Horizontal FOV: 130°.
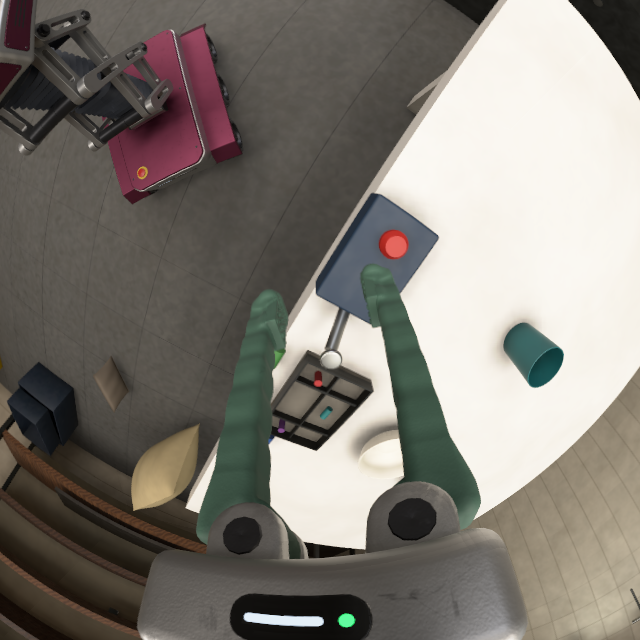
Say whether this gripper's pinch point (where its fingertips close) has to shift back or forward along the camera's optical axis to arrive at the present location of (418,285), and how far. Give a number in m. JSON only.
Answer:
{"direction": "forward", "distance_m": 0.207}

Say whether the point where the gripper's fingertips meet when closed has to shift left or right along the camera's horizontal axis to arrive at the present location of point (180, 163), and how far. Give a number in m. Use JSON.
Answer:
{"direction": "left", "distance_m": 0.479}

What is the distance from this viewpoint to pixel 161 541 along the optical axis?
5.166ft

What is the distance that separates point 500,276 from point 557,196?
17.5 cm

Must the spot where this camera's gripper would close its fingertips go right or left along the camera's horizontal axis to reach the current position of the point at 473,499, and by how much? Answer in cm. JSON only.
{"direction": "right", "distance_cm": 2.9}

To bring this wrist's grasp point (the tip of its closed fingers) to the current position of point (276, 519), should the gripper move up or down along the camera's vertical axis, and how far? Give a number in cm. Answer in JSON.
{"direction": "down", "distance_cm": 5.7}

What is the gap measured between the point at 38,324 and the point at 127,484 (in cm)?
185.7

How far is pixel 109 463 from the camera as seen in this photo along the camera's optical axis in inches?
83.91

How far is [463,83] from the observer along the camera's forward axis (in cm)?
24.5

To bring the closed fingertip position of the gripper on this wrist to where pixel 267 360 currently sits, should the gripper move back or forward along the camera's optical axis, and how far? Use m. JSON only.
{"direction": "back", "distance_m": 0.051}

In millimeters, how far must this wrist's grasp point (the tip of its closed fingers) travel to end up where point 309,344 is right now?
256

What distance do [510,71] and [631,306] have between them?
621mm

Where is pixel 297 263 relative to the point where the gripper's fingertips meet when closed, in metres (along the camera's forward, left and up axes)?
(1.058, 0.102, 0.236)

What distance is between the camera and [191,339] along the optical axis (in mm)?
1411

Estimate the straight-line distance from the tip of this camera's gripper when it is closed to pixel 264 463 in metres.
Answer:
0.115

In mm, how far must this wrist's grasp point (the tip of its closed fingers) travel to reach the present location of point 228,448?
116

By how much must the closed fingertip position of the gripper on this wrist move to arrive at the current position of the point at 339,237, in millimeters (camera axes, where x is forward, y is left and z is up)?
(223, -26, 105)

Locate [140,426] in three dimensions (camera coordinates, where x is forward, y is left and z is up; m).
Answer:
(1.779, 1.394, -0.827)

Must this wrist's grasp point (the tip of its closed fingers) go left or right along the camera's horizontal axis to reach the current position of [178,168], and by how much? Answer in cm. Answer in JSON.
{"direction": "left", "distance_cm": 48.8}

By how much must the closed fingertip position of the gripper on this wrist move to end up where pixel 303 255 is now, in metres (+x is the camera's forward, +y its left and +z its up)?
(1.042, 0.074, 0.268)
